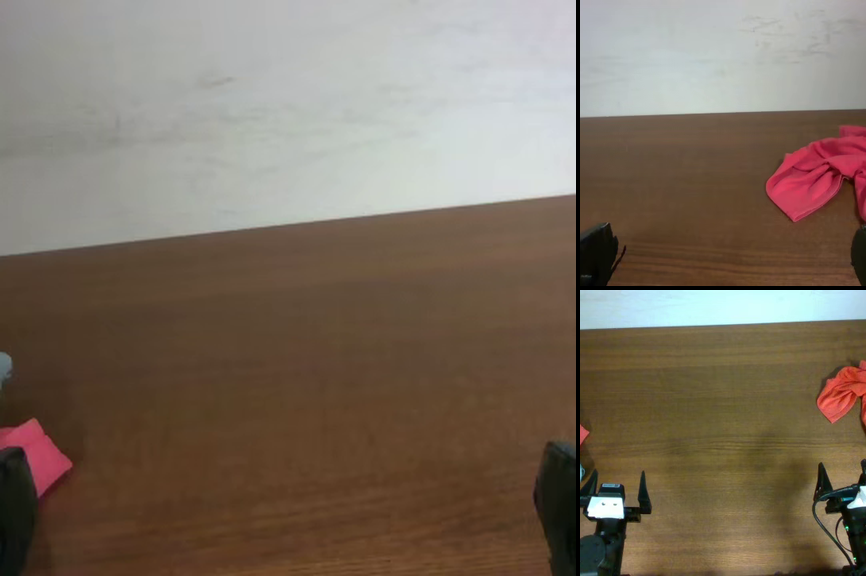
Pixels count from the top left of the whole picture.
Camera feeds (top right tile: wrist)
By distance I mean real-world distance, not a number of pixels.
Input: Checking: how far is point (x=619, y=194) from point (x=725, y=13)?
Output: The distance is about 0.399 meters.
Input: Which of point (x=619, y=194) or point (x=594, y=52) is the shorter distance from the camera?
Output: It's point (x=619, y=194).
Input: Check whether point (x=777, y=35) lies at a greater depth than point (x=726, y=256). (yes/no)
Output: Yes
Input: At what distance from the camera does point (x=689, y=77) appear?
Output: The camera is 0.600 meters from point (x=689, y=77).
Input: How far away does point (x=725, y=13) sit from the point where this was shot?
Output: Depth: 0.523 meters.
